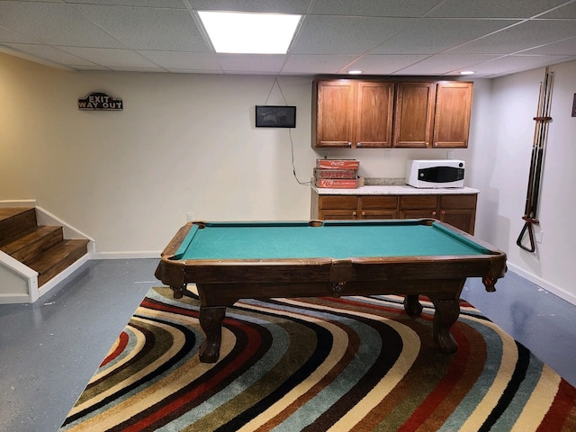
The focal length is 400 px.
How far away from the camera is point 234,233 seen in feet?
9.78

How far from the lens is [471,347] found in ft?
9.28

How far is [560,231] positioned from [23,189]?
19.1ft

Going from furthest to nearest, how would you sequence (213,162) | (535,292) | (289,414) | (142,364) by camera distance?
1. (213,162)
2. (535,292)
3. (142,364)
4. (289,414)

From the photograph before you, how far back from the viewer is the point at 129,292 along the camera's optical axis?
3.83 meters

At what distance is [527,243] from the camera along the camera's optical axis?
4.29 metres

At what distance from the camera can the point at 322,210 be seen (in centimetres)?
451

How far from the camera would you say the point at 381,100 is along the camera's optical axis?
4555 millimetres

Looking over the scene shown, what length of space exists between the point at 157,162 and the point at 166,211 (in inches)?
23.7

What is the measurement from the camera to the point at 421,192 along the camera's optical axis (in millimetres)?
4539

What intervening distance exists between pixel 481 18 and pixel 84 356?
3334 millimetres

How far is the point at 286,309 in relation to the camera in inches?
137

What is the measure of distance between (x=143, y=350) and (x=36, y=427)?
798mm

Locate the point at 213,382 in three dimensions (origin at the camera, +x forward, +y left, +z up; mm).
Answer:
(2428, 454, -1016)

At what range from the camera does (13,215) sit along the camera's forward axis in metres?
4.26

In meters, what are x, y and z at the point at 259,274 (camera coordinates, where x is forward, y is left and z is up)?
(2.23, 0.16, -0.33)

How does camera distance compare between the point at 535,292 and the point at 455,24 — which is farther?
the point at 535,292

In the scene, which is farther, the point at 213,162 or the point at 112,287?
the point at 213,162

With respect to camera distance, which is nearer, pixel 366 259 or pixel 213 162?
pixel 366 259

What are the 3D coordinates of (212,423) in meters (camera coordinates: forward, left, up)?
(2.07, 0.39, -1.08)

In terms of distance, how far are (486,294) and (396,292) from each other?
181cm

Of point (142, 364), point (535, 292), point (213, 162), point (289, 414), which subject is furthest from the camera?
point (213, 162)

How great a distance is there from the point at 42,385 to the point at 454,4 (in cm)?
321
